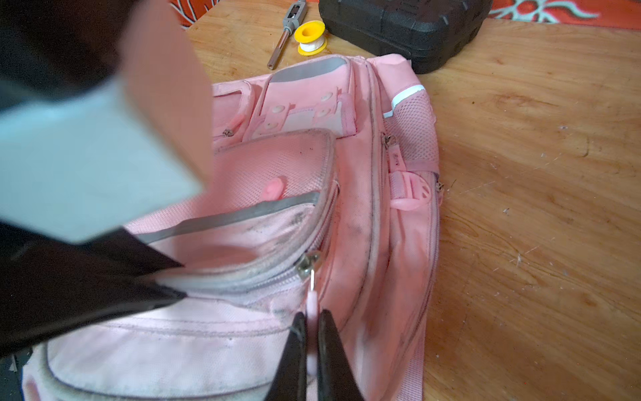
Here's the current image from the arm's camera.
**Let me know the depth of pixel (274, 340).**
10.2 cm

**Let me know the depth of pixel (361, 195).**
15.0 cm

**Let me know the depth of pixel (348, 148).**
17.9 cm

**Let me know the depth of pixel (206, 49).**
52.9 cm

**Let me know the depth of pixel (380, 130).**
18.8 cm

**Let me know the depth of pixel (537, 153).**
23.6 cm

